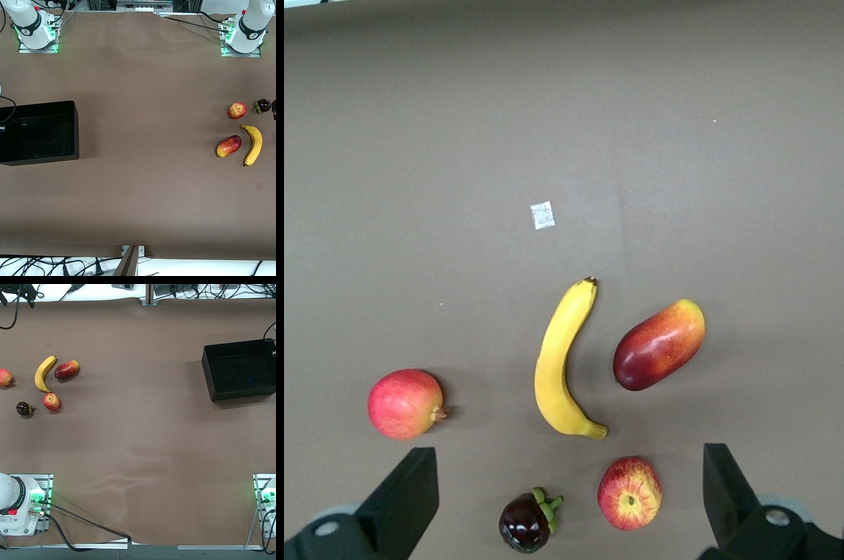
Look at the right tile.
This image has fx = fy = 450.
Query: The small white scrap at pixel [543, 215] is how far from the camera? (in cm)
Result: 53.5 centimetres.
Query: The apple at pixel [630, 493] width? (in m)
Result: 0.069 metres.
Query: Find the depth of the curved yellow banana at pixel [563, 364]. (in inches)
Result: 20.2 inches.
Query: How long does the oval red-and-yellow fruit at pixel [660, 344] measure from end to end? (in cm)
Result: 11.6 centimetres.
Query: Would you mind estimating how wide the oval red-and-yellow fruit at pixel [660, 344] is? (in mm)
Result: 62 millimetres.
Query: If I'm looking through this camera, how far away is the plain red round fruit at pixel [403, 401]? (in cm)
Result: 48.8 centimetres.
